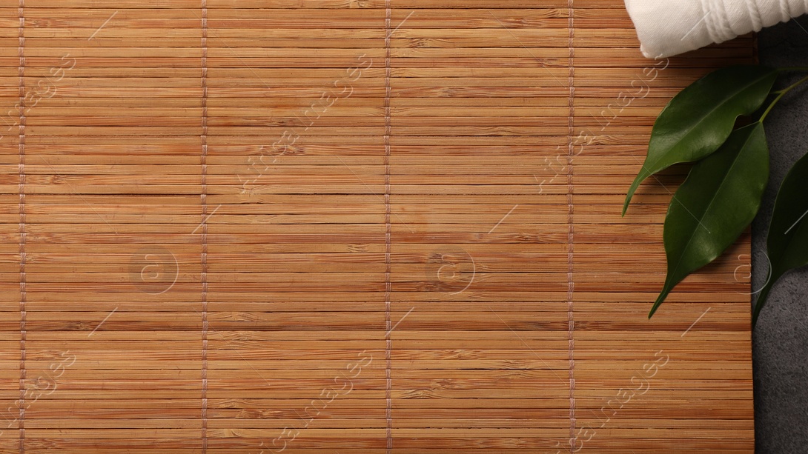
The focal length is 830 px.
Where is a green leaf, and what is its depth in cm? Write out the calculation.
Location: (714, 206)
Edges: (648, 315), (762, 125)
Apparent size = √((762 − 648)² + (315 − 125)²) = 222 px
Actual size ≈ 7.5 cm
Distance from the camera = focal length × actual size / apparent size = 830 × 7.5 / 222 = 28.0 cm
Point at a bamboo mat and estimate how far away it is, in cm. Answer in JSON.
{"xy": [289, 135], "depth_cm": 28.8}
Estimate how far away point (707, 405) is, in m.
0.289
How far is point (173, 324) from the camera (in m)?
0.289
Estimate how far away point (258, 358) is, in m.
0.289
